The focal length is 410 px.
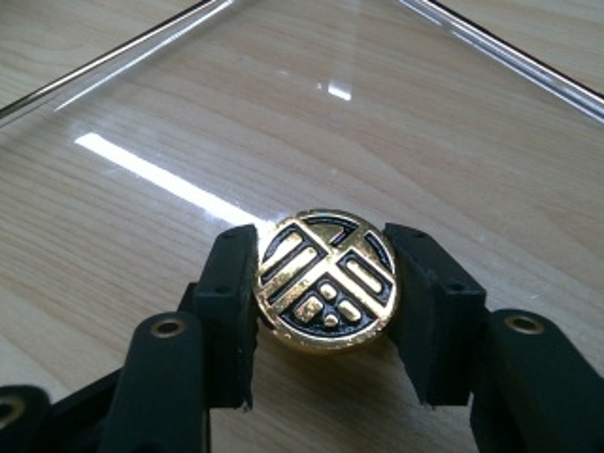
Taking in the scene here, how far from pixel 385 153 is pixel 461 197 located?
29 mm

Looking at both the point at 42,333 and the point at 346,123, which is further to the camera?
the point at 346,123

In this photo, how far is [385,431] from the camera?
0.337 feet

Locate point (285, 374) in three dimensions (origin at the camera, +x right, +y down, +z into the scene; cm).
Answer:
(-0.4, 4.0, 10.9)

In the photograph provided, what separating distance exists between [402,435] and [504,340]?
0.051 meters

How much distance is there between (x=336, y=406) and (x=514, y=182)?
9.3 centimetres

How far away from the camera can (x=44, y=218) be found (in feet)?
0.429

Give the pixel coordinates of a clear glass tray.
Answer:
[119,133]

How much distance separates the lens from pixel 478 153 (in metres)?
0.144

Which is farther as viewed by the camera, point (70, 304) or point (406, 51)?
point (406, 51)

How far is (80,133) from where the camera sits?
148 mm

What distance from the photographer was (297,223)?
0.312 ft

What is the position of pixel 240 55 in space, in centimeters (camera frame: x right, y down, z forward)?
(-2.5, -7.0, 16.8)

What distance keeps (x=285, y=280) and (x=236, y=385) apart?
25 mm

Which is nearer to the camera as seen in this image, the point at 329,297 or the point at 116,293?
the point at 329,297

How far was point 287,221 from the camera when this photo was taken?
0.096 metres

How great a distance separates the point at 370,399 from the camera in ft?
0.349

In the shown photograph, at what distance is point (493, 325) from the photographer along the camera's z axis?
2.71 inches
